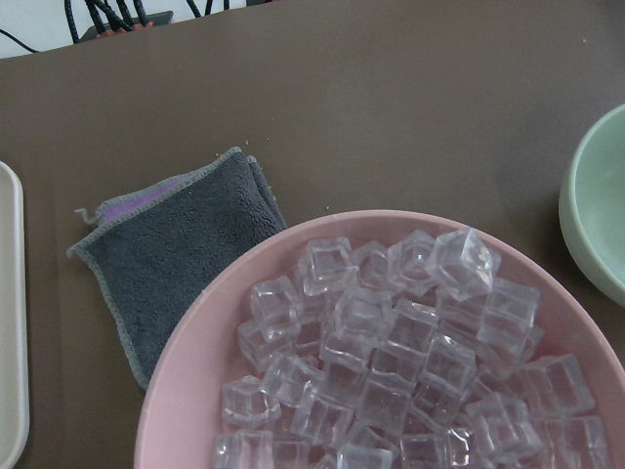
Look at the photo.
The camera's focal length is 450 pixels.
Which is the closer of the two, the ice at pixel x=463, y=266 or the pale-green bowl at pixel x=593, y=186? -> The ice.
